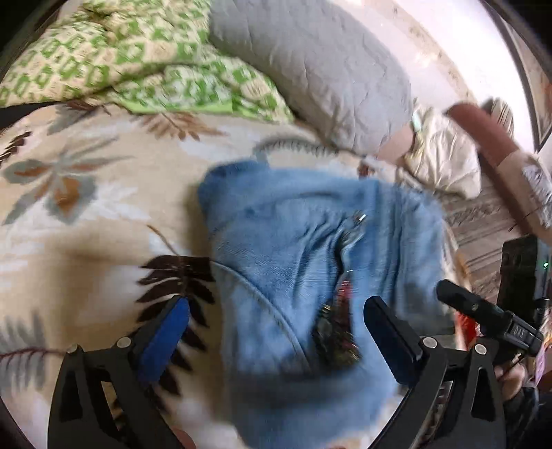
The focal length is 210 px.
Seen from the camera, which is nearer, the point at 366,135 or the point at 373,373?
the point at 373,373

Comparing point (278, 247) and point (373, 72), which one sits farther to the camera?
point (373, 72)

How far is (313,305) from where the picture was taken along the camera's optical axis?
0.358ft

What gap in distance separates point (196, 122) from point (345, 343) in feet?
1.065

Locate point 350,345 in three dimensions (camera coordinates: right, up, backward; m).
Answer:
(0.042, -0.061, -0.102)

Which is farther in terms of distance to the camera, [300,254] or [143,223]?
[143,223]

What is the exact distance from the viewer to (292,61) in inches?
11.62

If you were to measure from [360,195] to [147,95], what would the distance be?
32.6 cm

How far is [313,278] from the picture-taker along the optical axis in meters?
0.117

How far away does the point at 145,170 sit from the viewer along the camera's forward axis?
0.600 feet

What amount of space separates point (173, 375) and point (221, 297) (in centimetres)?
6.9

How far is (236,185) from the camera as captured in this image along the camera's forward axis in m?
0.149

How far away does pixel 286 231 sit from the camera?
0.426ft

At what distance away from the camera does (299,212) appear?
0.141 metres

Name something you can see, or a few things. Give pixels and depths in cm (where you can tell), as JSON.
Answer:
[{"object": "zipper", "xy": [359, 219], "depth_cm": 15.6}, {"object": "leaf-patterned blanket", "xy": [86, 207]}, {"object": "grey pillow", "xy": [311, 69], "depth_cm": 30.4}, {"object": "green checked quilt", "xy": [138, 59]}]

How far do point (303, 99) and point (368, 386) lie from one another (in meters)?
0.445

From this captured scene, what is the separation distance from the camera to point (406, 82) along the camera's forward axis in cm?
38.0

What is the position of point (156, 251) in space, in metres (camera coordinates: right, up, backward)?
(-0.094, -0.012, -0.149)
